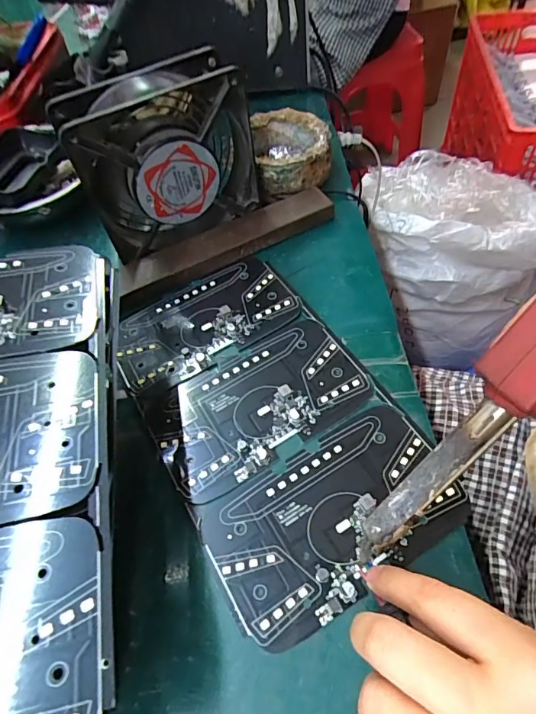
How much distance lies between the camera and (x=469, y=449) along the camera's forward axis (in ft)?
0.574

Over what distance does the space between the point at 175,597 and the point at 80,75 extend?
0.432m

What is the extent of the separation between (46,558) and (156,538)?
3.22 inches

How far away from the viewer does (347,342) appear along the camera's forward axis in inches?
11.54

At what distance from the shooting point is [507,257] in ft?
2.349

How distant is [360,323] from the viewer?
300 mm

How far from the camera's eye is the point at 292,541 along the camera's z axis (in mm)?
226

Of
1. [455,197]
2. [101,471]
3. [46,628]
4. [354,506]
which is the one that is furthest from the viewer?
[455,197]

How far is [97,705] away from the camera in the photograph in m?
0.134

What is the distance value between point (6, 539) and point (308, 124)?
0.373m

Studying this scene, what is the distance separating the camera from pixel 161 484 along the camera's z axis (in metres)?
0.248

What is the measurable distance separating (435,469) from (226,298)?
19.3 centimetres

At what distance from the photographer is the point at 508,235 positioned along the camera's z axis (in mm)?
709

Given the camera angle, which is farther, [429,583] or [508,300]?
[508,300]

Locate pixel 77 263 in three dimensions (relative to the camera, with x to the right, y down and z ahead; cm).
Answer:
(-10.7, -5.3, 24.7)

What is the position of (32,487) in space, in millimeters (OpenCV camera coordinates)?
(-92, 51, 172)

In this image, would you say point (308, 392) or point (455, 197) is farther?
point (455, 197)

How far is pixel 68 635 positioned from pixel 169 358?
0.177 meters

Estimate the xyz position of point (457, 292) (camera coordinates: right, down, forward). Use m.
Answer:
(0.320, -0.109, 0.741)

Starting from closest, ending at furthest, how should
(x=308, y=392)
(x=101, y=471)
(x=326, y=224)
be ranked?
(x=101, y=471) < (x=308, y=392) < (x=326, y=224)

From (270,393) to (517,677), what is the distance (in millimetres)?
176

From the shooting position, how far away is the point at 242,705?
0.192m

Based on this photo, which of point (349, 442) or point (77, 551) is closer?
point (77, 551)
